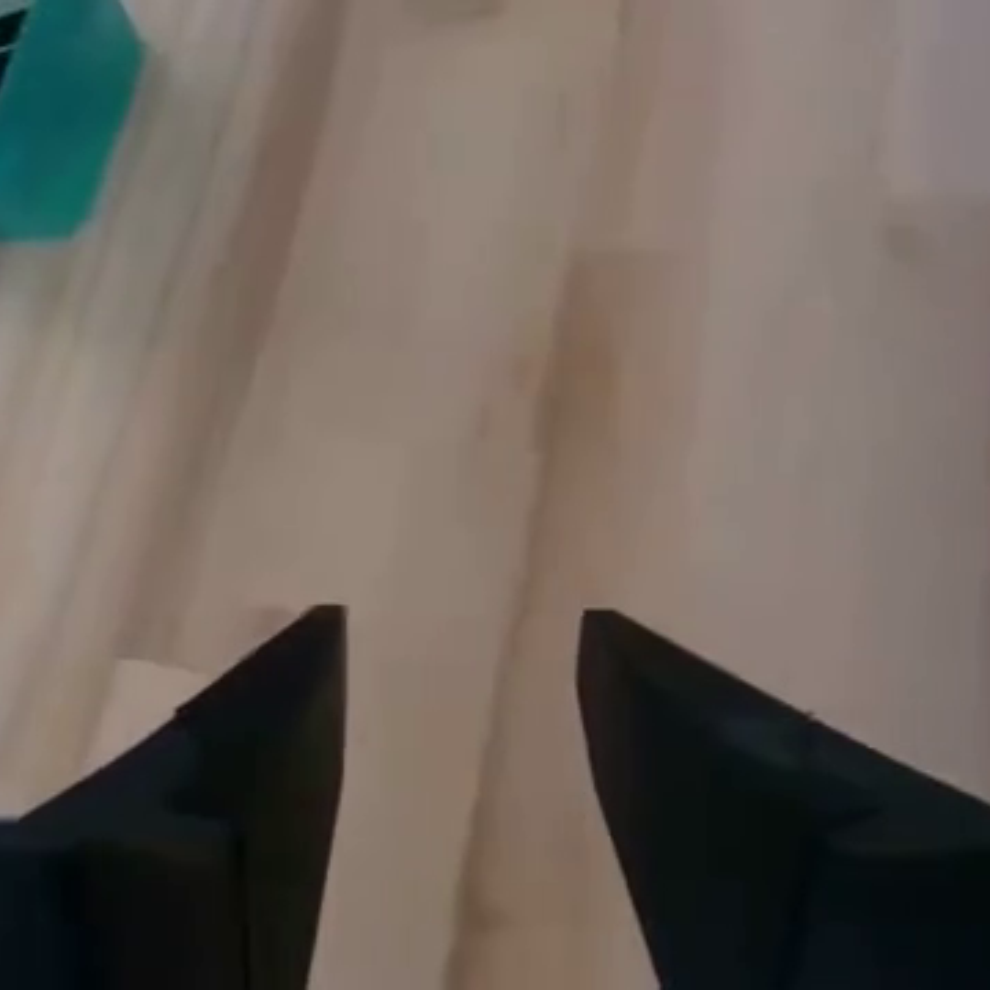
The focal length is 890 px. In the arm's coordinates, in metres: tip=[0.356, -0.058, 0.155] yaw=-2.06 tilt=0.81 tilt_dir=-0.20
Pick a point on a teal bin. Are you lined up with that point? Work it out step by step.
Teal bin: pixel (12, 188)
Where the gripper would land, going straight down: (602, 796)
Offset right in the picture ≈ -0.203 m
Offset up in the picture ≈ 0.233 m
Picture right, in the arm's axes = (cos(yaw), sin(yaw)) = (cos(-2.06), sin(-2.06)) = (-0.470, -0.883)
Picture up, in the arm's axes = (-sin(yaw), cos(yaw)) = (0.883, -0.470)
Move = offset right × picture right + offset up × picture up = -0.203 × (-0.470, -0.883) + 0.233 × (0.883, -0.470) = (0.301, 0.070) m
Target = tip + move = (0.356, -0.058) + (0.301, 0.070) = (0.657, 0.012) m
Distance to move = √(0.301² + 0.070²) = 0.309 m
Lined up (within 0.02 m)? 0.309 ≥ 0.02, so no
